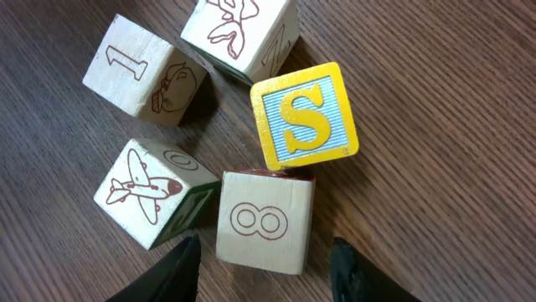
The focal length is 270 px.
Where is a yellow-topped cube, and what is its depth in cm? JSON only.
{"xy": [302, 110], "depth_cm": 8.6}
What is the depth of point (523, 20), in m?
0.101
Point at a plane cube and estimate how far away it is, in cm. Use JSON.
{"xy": [159, 187], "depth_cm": 9.6}
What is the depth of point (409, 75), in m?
0.108
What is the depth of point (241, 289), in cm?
12.1
